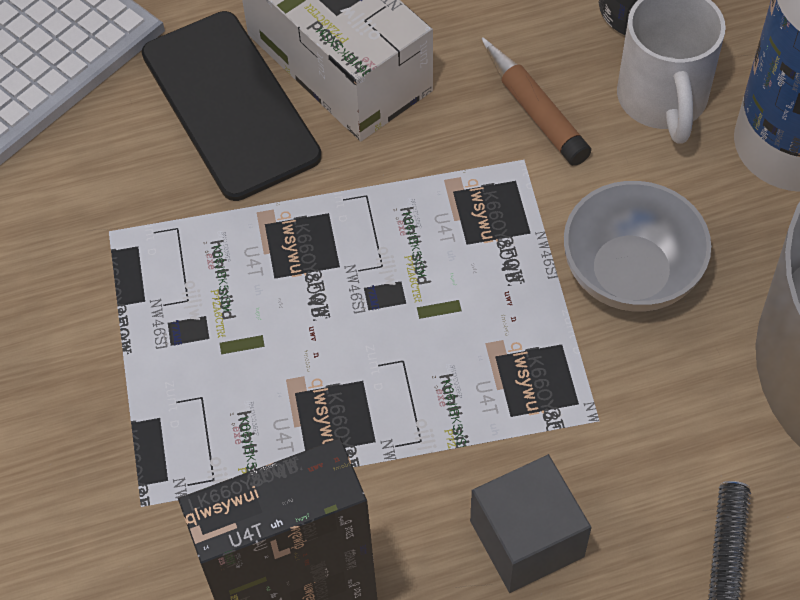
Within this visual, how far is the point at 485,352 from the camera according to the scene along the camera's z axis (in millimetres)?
1009

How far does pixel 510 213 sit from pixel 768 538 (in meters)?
0.284

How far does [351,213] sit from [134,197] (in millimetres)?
154

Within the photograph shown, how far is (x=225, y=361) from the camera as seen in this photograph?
39.76 inches

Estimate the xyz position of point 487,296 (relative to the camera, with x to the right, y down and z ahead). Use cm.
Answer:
(5.9, -0.2, 103.1)

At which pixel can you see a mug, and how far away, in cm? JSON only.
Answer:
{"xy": [665, 80], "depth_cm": 105.0}

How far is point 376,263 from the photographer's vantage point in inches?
41.16

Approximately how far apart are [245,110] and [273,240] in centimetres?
10.9

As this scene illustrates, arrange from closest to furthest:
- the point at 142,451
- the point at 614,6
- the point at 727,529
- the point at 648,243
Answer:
the point at 727,529 < the point at 142,451 < the point at 648,243 < the point at 614,6

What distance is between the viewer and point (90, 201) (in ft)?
3.532

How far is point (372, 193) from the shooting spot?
42.30 inches

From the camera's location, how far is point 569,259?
39.39 inches

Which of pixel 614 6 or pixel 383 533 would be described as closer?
pixel 383 533

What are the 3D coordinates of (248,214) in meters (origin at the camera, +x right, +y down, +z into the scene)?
(-0.106, -0.060, 1.068)

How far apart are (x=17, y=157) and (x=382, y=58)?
275mm

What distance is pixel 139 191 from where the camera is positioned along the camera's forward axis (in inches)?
42.52

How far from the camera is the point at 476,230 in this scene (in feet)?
3.469

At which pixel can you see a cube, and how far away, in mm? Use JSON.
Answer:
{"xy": [529, 523], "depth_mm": 893}

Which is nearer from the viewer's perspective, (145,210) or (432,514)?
(432,514)
